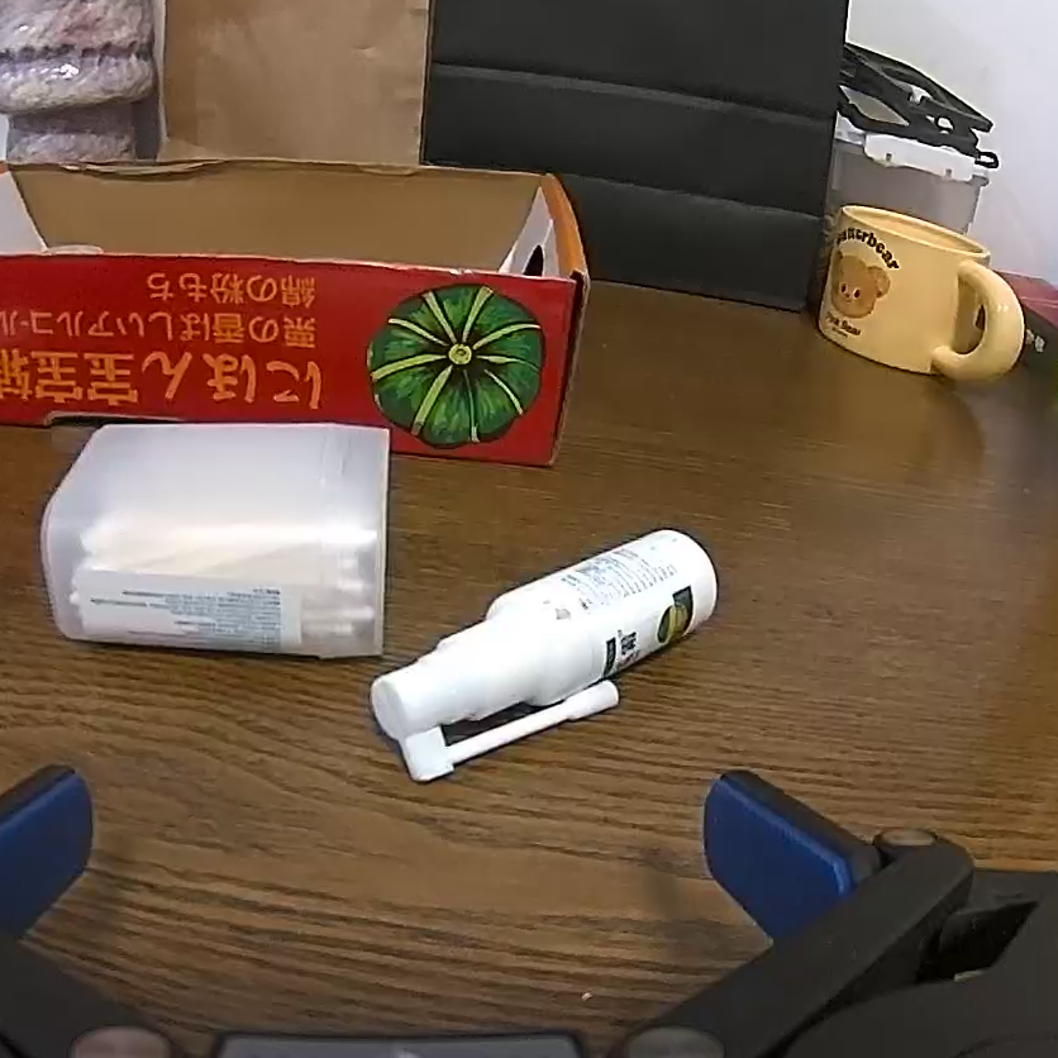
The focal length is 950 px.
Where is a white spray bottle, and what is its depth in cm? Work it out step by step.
Location: (556, 633)
Endpoints: (520, 585), (576, 719)
Size in the image = sqrt((576 - 520)^2 + (719 - 585)^2) = 145 px
Physical size: about 3.4 cm
Depth = focal length * physical size / size in the image = 950 * 3.4 / 145 = 22.3 cm
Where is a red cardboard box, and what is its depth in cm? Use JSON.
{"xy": [171, 362], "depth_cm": 31.8}
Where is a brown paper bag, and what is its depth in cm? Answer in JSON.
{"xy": [298, 9], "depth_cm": 55.1}
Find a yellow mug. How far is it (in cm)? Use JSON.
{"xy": [904, 305], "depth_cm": 44.9}
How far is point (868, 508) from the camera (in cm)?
32.0
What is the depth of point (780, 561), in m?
0.29
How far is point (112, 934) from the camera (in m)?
0.16
